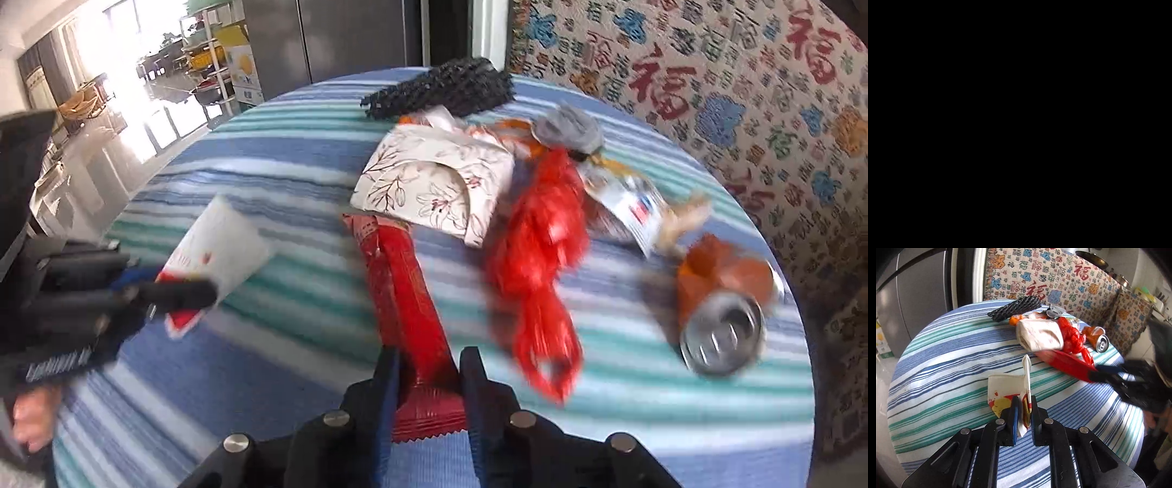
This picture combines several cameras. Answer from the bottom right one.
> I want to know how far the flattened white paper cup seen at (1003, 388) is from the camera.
approx. 0.133 m
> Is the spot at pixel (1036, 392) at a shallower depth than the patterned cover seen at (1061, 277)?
yes
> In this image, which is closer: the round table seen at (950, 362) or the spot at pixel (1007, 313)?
the round table seen at (950, 362)
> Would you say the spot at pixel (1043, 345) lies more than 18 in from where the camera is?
no
